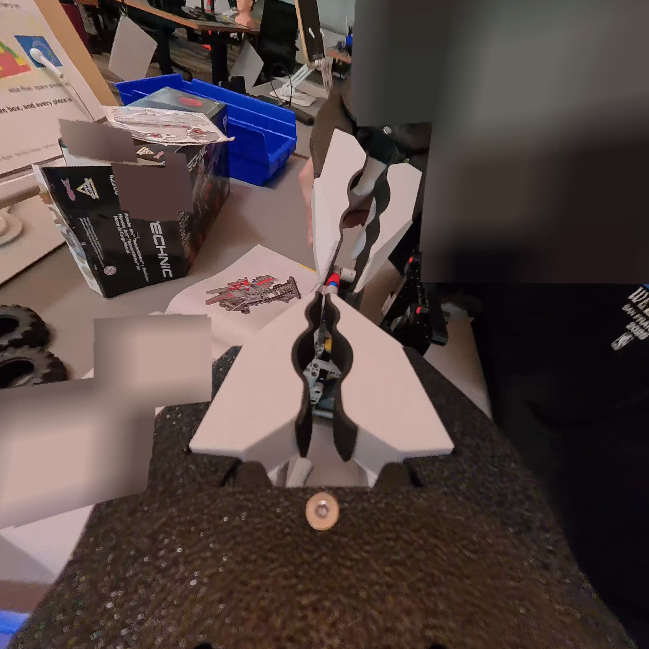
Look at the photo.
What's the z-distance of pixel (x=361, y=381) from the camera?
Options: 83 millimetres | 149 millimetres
83 millimetres
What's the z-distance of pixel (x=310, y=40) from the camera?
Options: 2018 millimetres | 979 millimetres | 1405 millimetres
979 millimetres
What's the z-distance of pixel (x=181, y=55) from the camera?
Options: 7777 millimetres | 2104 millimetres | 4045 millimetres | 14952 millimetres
4045 millimetres
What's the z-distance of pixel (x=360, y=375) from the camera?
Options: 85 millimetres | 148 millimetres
85 millimetres
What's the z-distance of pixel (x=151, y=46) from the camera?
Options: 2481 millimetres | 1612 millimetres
2481 millimetres
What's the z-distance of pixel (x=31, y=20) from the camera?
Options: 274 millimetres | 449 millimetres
274 millimetres
